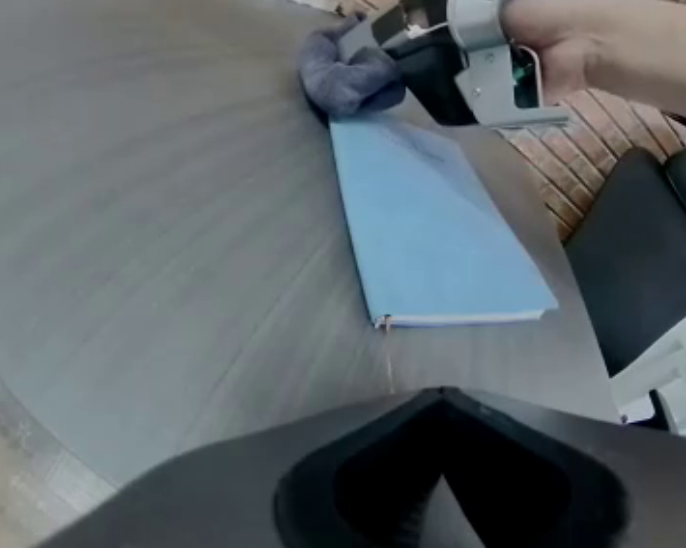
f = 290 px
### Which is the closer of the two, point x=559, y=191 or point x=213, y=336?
Point x=213, y=336

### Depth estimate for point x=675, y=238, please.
About 41.7 centimeters

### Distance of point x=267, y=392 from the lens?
About 9.2 centimeters

